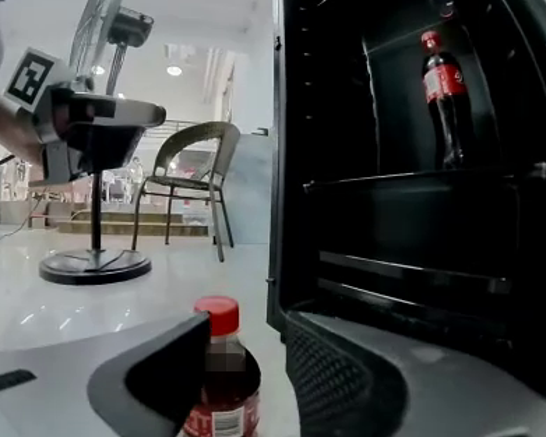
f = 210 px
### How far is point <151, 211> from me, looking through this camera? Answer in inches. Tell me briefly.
The z-distance from the camera to point <151, 211> is 83.4 inches.

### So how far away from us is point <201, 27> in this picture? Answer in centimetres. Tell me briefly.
Along the camera's viewing axis, point <201, 27> is 242.9 centimetres out.

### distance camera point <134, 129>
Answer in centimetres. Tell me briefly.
Point <134, 129> is at a depth of 20.3 centimetres.

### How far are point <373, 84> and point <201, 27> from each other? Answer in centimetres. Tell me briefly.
The distance from point <373, 84> to point <201, 27> is 347.9 centimetres.

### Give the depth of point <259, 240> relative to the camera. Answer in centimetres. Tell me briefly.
The range from the camera to point <259, 240> is 159.6 centimetres.

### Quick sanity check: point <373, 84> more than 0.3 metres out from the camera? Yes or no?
yes

